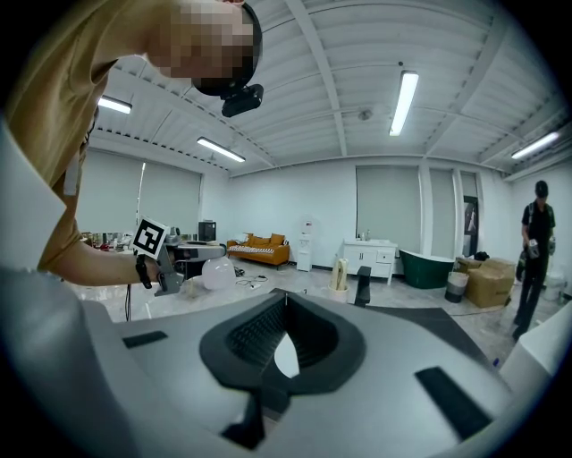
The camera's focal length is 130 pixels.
Q1. Please compute the straight-line distance between the point near (x=360, y=236) and point (x=199, y=119).
A1. 3.70 m

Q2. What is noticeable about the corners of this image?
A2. They are dark, with a rounded vignette.

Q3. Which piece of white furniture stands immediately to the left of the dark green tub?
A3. A white cabinet.

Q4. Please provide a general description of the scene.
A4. The image shows a bright, white-walled room seen through a wide-angle lens, with part of a grey and black device in the foreground. A person in a tan shirt leans in at the left, while another person in dark clothing stands at the right. Furniture, including a sofa and a white cabinet, is arranged along the far wall, and various items are spread around the room.

